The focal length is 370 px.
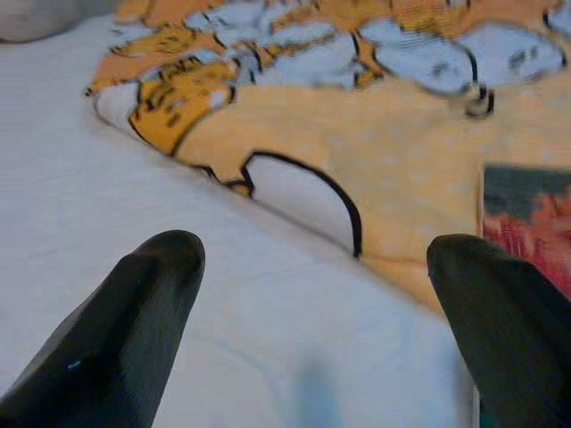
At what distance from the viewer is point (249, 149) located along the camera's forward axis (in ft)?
0.933

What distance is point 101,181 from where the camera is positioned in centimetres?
34.6

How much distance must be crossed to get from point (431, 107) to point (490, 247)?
0.841 ft

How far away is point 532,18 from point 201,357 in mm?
537

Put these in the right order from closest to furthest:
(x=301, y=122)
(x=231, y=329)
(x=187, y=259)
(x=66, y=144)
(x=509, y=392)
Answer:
(x=509, y=392), (x=187, y=259), (x=231, y=329), (x=301, y=122), (x=66, y=144)

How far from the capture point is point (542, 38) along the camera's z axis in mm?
411

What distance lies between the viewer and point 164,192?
0.320 metres

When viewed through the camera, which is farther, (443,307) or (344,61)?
(344,61)

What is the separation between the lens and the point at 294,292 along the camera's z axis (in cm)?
22.5

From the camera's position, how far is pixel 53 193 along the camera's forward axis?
1.128 ft

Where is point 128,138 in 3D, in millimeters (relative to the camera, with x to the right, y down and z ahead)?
(-179, -85, 396)

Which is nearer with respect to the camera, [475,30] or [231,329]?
[231,329]

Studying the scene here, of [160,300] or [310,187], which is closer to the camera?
[160,300]

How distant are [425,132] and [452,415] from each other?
0.200 meters

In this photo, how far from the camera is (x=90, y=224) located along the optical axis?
303mm

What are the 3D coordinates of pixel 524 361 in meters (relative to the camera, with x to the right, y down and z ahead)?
(0.042, 0.026, 0.064)

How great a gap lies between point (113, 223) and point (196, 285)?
23.5 centimetres

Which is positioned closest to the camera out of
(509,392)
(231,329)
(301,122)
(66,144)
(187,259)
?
(509,392)

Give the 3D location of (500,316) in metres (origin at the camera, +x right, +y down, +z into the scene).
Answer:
(0.041, 0.020, 0.071)

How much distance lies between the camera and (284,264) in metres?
0.242

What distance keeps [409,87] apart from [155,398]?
334 mm

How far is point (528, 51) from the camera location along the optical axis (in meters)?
0.401

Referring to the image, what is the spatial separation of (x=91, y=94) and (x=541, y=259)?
1.586 feet
